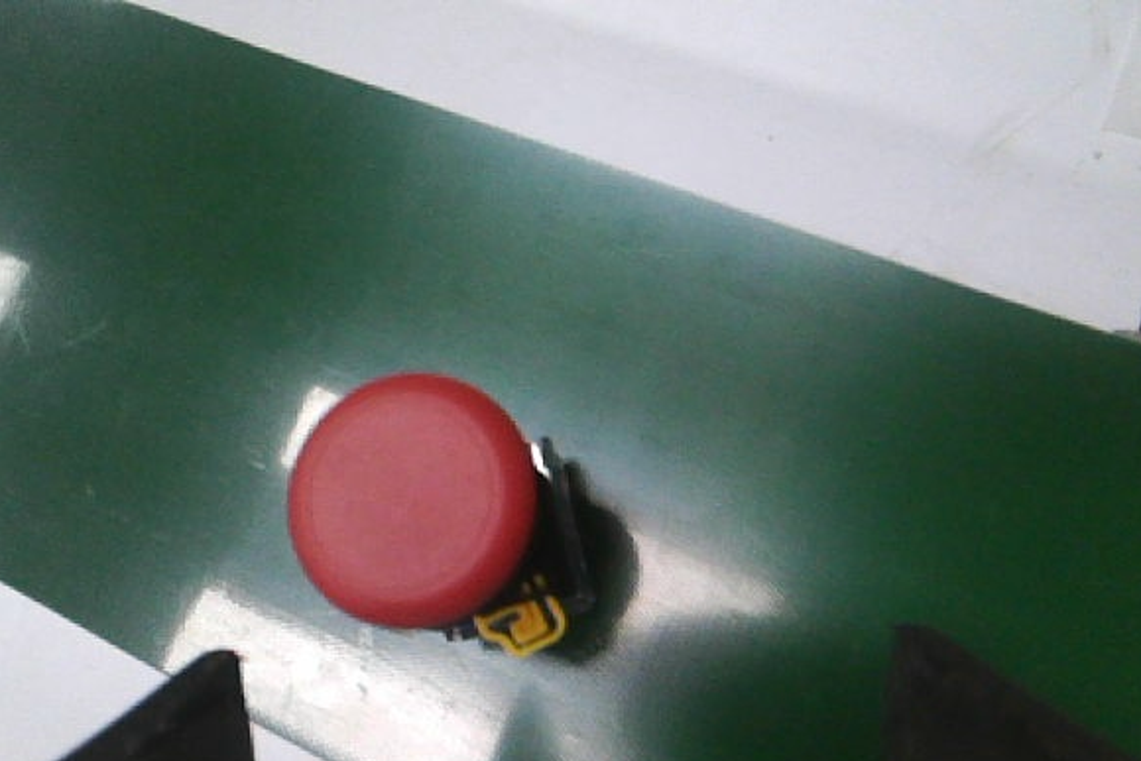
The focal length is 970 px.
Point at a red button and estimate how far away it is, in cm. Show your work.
Location: (414, 496)
Edges: (413, 374), (413, 626)
Span in pixels = 626 - 374 = 252 px
Real span: about 3.7 cm
Distance from the camera = focal length * real span / span in pixels = 970 * 3.7 / 252 = 14.2 cm
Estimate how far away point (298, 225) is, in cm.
23.7
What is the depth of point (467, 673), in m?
0.207
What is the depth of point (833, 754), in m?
0.191
